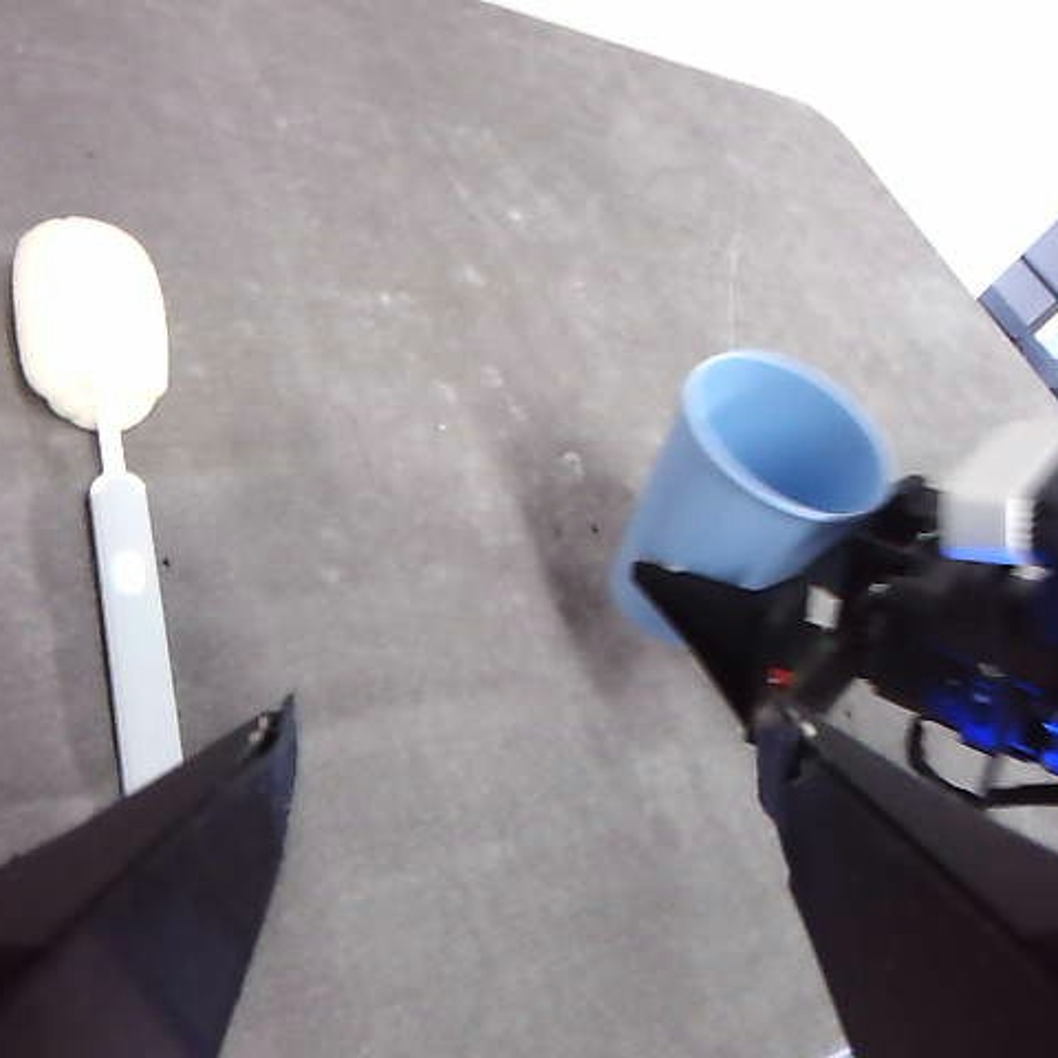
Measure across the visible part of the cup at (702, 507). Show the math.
Physical span: about 12.9 cm
Endpoints: (611, 585), (842, 390)
Span in the image = sqrt((842 - 611)^2 + (585 - 390)^2) = 302 px
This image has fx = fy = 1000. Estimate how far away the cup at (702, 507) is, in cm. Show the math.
Depth = focal length * physical span / span in the image = 1000 * 12.9 / 302 = 42.7 cm
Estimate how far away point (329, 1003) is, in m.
0.318
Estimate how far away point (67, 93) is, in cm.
50.6
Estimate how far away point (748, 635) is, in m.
0.372
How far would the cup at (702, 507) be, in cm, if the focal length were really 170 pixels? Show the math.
Depth = focal length * physical span / span in the image = 170 * 12.9 / 302 = 7.3 cm
